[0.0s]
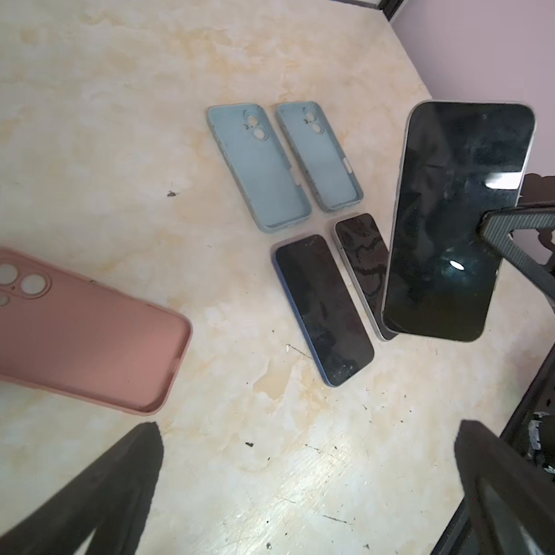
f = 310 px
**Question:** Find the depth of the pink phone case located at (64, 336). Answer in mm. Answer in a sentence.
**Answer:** From where the picture was taken, the pink phone case located at (64, 336) is about 228mm away.

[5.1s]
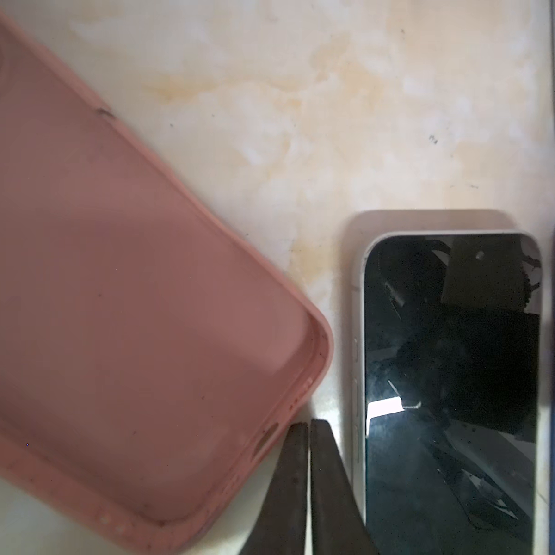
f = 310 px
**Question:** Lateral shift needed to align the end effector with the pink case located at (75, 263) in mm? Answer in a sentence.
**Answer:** The side-to-side move that centers the gripper on the pink case located at (75, 263) is 59mm left.

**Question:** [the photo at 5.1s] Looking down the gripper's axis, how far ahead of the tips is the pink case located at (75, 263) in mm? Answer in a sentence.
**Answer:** Projected onto the approach axis, the distance from the fingertips to the pink case located at (75, 263) comes to 9mm.

